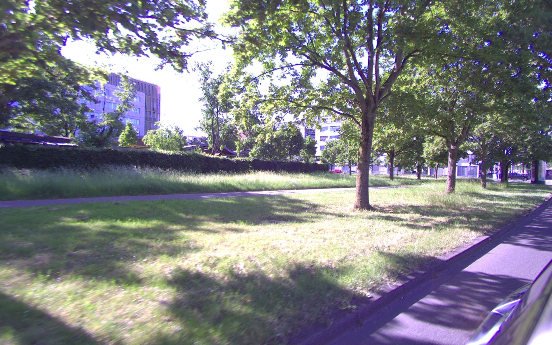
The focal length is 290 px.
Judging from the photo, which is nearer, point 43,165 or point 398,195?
point 398,195

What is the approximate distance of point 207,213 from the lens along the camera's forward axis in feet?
27.5

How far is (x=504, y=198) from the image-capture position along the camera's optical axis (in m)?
14.2

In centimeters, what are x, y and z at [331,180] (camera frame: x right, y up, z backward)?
(478, -89, -2291)

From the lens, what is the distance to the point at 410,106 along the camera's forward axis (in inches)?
380

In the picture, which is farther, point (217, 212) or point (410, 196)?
point (410, 196)

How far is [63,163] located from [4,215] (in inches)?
623

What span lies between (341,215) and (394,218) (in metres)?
1.49

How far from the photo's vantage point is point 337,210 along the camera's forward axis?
9.51m

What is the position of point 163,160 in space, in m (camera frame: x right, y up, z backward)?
(-10.06, 0.77, -26.40)

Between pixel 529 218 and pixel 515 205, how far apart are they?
7.88ft

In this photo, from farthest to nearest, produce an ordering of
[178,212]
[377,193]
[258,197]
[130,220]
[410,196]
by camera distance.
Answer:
1. [377,193]
2. [410,196]
3. [258,197]
4. [178,212]
5. [130,220]

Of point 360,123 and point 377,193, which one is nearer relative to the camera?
point 360,123

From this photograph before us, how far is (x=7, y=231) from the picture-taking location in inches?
217

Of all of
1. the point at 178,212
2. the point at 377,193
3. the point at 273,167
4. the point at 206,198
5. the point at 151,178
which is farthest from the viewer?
the point at 273,167

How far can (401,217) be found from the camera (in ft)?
26.9

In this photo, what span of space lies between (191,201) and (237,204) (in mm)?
1617

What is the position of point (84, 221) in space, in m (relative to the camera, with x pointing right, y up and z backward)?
(-4.33, -1.17, -6.59)

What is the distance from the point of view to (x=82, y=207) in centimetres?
831

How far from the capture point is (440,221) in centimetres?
753

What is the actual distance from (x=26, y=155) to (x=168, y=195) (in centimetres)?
1288

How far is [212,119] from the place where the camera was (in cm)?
3484

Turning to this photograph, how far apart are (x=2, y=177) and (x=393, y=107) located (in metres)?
14.5
